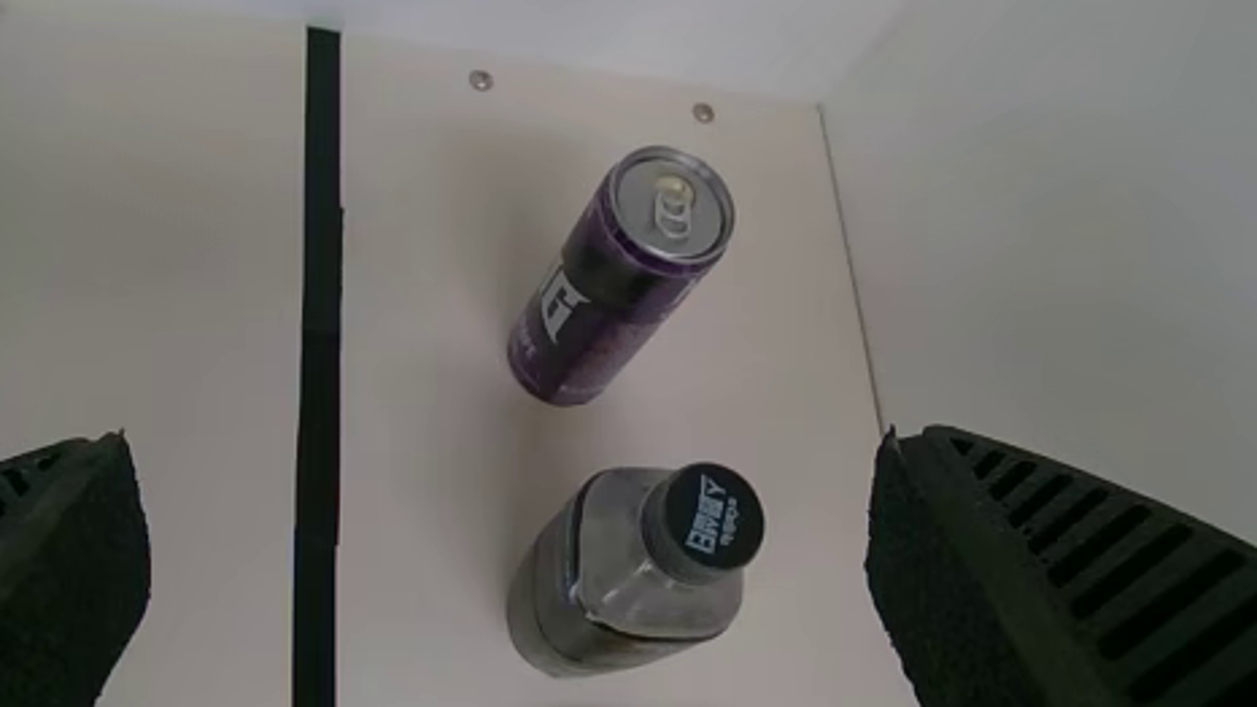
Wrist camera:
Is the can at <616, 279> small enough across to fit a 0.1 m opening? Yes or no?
yes
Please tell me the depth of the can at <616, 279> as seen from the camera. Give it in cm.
43.2 cm from the camera.
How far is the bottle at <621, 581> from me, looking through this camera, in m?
0.381 m from the camera.
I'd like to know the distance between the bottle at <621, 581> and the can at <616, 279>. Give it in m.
Approximately 0.125 m.
